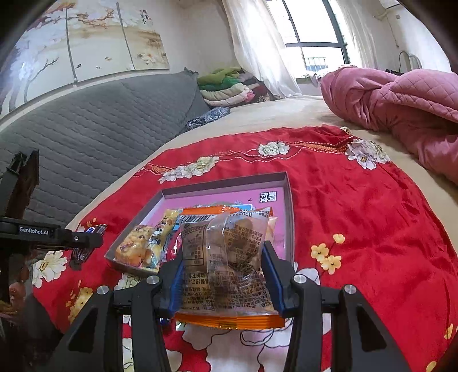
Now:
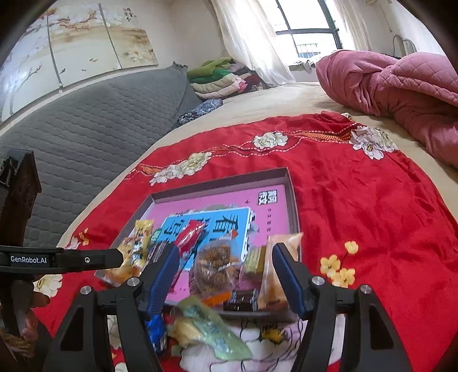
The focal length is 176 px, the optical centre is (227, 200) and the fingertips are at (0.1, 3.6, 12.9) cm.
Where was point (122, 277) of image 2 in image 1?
[132, 258]
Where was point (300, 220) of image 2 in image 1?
[295, 215]
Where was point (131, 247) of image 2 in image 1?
[143, 232]
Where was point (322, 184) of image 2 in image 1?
[316, 187]
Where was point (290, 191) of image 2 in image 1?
[288, 193]
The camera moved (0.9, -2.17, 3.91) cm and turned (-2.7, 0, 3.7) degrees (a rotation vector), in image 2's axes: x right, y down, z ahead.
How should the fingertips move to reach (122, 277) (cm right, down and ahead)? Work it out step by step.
Match in image 1: (132, 258)
Lens distortion: too large to triangulate
Depth by eye: about 20.9 cm
Right of the camera: about -15.4 cm
Down from the camera: about 11.4 cm
From the fingertips = (right, down, depth) - fingertips = (-15.4, 11.4, 20.9) - (0.1, 3.6, 12.9) = (-15.5, 7.8, 8.0) cm
Between the fingers? no
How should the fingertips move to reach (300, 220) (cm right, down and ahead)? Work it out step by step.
Match in image 1: (295, 215)
Lens distortion: small
With the camera's turn undone = (295, 215) rotated by (2.7, 0, -3.7) degrees = (295, 202)
Shift in y = 202 - 220 = -18 px
Pixels from centre = 202 - 200 = 2 px
Depth = (focal length * move down - pixels from centre * move ahead) / shift = (176 * (-2.17) - 2 * 3.91) / (-18) = (-381.92 - 7.82) / (-18) = -389.74 / (-18) = 21.7 cm
Right of the camera: about 9.6 cm
Down from the camera: about 2.6 cm
From the fingertips = (right, down, depth) - fingertips = (9.6, 2.6, 21.7) - (0.1, 3.6, 12.9) = (9.5, -1.0, 8.8) cm
Between the fingers? no
